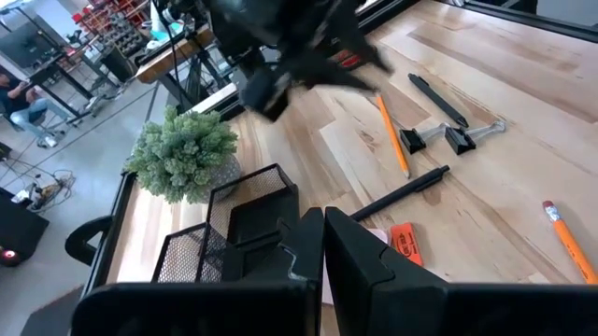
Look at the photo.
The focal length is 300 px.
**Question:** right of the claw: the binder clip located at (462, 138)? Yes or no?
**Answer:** yes

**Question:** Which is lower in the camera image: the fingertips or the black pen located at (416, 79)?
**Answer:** the fingertips

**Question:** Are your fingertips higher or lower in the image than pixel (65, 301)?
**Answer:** higher

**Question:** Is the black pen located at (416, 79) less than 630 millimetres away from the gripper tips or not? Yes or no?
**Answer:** yes

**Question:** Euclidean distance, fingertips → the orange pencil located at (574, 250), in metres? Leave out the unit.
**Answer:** 0.223

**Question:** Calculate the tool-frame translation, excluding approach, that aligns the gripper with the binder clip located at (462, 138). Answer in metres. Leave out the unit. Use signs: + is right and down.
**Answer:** [0.164, 0.024]

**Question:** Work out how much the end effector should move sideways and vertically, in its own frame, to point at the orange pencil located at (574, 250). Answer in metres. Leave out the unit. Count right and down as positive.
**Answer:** [0.190, 0.075]

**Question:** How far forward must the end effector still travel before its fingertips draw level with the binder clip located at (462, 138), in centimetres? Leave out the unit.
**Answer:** 22.4

